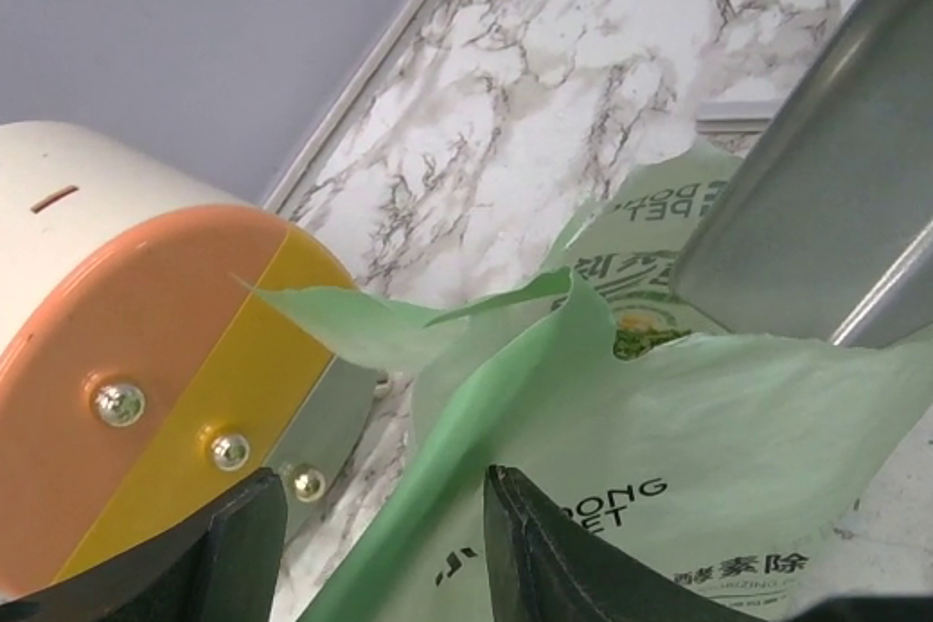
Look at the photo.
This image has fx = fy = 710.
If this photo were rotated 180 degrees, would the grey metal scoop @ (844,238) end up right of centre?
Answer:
no
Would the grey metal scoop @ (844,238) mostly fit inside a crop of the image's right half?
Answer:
yes
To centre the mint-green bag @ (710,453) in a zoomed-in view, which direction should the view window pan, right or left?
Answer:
right
